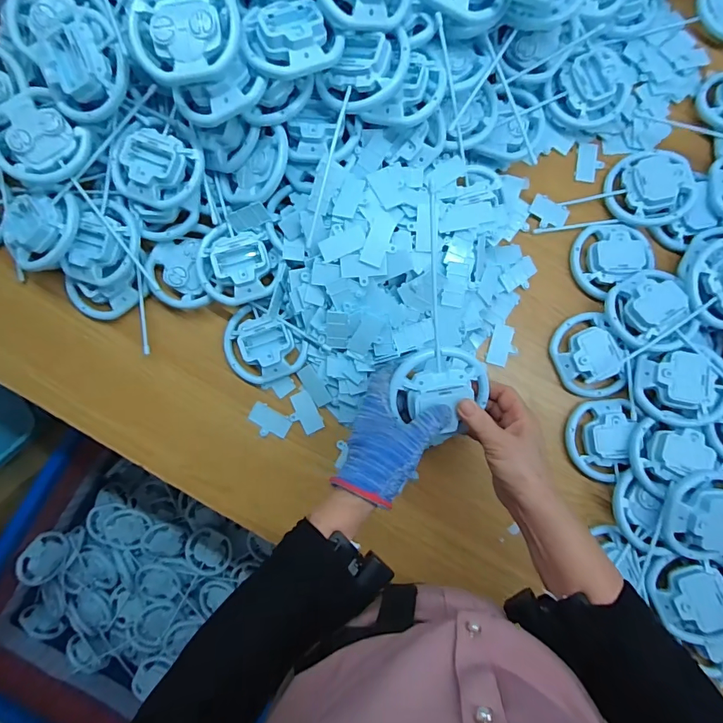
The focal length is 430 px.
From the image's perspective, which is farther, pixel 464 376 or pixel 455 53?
pixel 455 53

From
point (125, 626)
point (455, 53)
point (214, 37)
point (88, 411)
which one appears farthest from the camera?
point (125, 626)

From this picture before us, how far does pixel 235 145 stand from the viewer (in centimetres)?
50.8

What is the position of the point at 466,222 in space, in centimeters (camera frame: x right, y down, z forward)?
(12.6, -16.7, 52.0)

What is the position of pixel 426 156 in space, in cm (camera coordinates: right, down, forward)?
(7.7, -24.3, 51.3)

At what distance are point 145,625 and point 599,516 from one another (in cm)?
102.2

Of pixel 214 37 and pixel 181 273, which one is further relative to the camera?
pixel 181 273

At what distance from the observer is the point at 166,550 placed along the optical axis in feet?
3.31

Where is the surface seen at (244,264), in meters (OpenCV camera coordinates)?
(-0.139, -0.115, 0.512)

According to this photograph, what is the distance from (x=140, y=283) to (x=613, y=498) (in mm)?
642

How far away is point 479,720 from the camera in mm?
252

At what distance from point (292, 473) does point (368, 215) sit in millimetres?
332

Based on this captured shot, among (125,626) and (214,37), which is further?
(125,626)

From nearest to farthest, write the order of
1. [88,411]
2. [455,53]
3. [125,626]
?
[455,53]
[88,411]
[125,626]

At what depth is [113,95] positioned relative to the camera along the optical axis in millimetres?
467

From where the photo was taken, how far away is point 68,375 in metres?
0.56

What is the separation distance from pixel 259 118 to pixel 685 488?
25.44 inches

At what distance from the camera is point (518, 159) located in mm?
554

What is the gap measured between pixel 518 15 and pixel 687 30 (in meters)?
0.31

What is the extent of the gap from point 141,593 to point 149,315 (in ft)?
2.61

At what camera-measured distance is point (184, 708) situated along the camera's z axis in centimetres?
33.4

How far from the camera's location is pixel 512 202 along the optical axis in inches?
21.96

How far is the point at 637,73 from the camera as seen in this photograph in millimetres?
594
